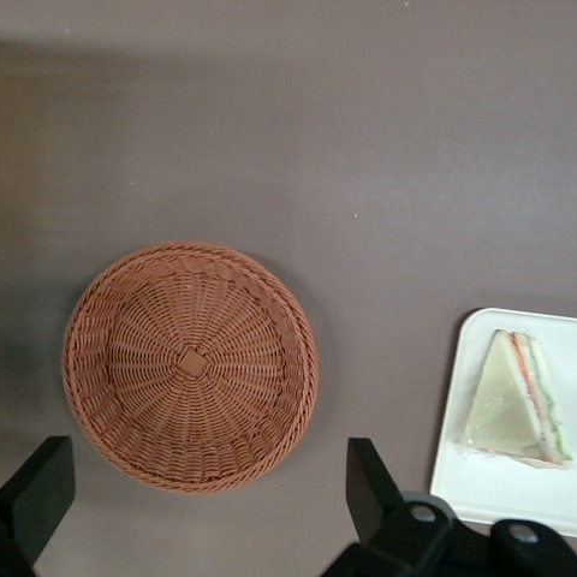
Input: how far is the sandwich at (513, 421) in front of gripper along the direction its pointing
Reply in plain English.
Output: Ignoring sideways offset, the sandwich at (513, 421) is ahead of the fingertips along the gripper's pointing direction by 309 millimeters.
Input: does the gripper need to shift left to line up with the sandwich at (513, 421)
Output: No.
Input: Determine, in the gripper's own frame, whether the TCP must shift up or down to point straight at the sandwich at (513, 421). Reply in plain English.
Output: To aim directly at the sandwich at (513, 421), the end effector must shift, in its own frame, down.
